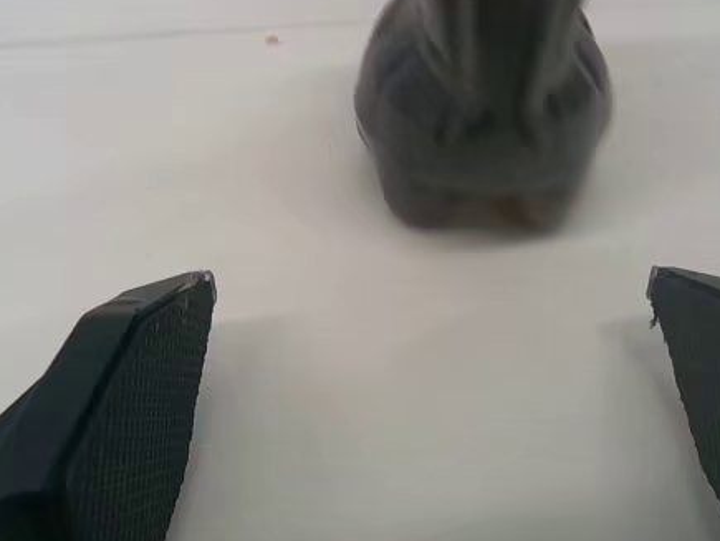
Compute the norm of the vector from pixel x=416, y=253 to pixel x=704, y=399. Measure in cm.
roughly 5.8 centimeters
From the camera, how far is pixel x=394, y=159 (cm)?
roughly 11.4 centimeters
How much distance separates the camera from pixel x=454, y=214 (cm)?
roughly 12.6 centimeters
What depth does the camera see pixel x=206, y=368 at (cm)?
roughly 10.9 centimeters
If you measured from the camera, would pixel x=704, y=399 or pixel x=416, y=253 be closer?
pixel x=704, y=399
